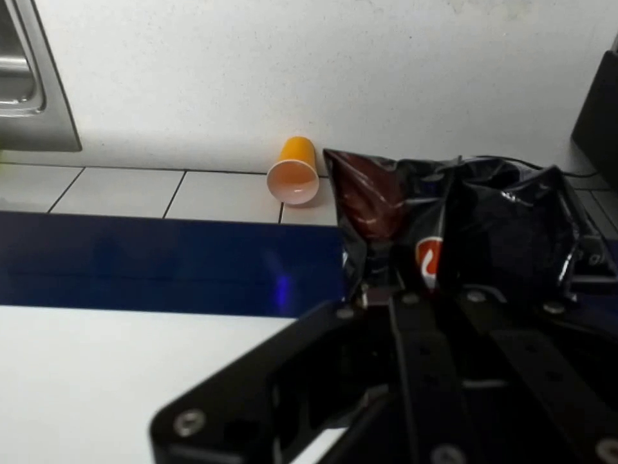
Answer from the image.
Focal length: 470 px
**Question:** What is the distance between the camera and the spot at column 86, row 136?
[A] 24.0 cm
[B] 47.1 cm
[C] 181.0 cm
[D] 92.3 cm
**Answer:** [D] 92.3 cm

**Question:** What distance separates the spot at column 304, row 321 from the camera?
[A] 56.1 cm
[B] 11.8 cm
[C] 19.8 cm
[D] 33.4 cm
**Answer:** [B] 11.8 cm

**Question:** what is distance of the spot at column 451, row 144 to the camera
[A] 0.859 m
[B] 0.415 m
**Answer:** [A] 0.859 m

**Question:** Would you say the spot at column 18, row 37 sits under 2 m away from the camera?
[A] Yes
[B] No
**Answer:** [A] Yes

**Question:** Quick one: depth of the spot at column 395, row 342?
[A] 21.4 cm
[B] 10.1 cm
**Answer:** [B] 10.1 cm

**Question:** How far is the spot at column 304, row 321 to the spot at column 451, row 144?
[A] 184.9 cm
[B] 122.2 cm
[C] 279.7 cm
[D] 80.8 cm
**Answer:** [D] 80.8 cm

